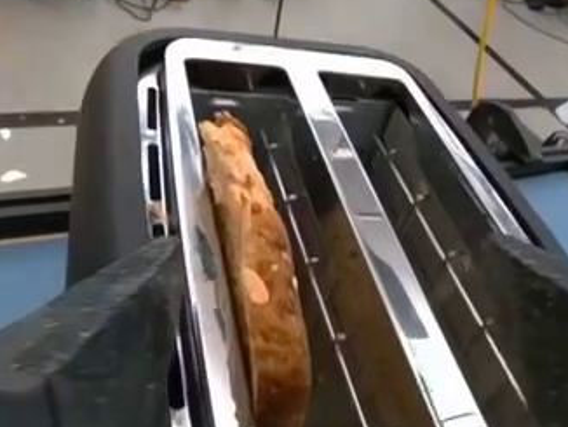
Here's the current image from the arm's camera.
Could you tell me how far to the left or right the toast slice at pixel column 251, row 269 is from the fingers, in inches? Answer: left 0.6 in
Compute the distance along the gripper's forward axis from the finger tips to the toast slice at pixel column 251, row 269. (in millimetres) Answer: approximately 5 mm
